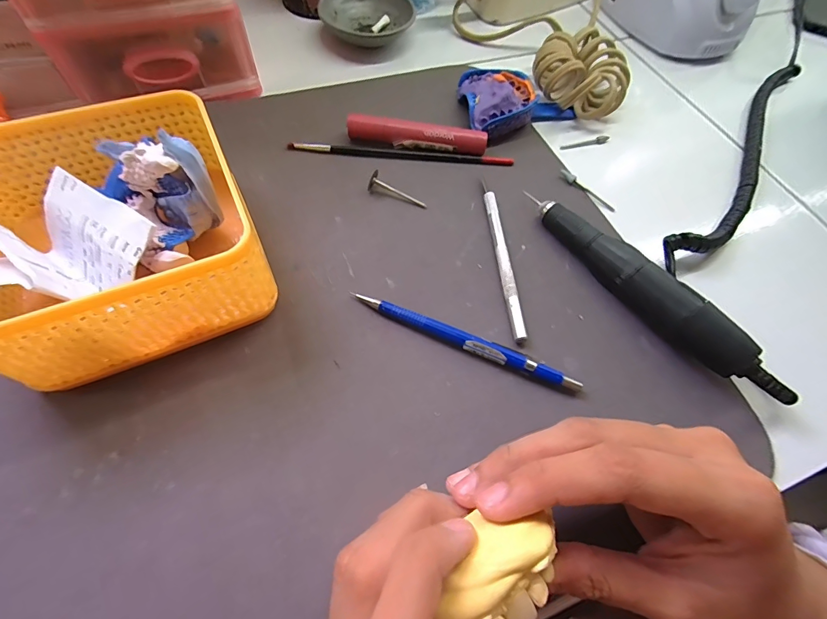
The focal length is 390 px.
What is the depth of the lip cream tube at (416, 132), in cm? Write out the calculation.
Edges: (346, 125), (487, 145)
Physical size parallel to the image plane ≈ 10.9 cm
Size in pixels = √((487 − 346)² + (145 − 125)²) = 142 px
Depth = focal length × physical size ÷ size in pixels = 390 × 10.9 ÷ 142 = 29.9 cm
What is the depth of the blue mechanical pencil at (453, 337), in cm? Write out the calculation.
Edges: (355, 297), (583, 387)
Physical size parallel to the image plane ≈ 14.2 cm
Size in pixels = √((583 − 355)² + (387 − 297)²) = 245 px
Depth = focal length × physical size ÷ size in pixels = 390 × 14.2 ÷ 245 = 22.6 cm
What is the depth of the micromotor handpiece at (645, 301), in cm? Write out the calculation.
Edges: (526, 194), (798, 399)
Physical size parallel to the image plane ≈ 20.8 cm
Size in pixels = √((798 − 526)² + (399 − 194)²) = 341 px
Depth = focal length × physical size ÷ size in pixels = 390 × 20.8 ÷ 341 = 23.8 cm
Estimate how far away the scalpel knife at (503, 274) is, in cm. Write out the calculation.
Edges: (483, 183), (522, 345)
Physical size parallel to the image plane ≈ 11.0 cm
Size in pixels = √((522 − 483)² + (345 − 183)²) = 167 px
Depth = focal length × physical size ÷ size in pixels = 390 × 11.0 ÷ 167 = 25.7 cm
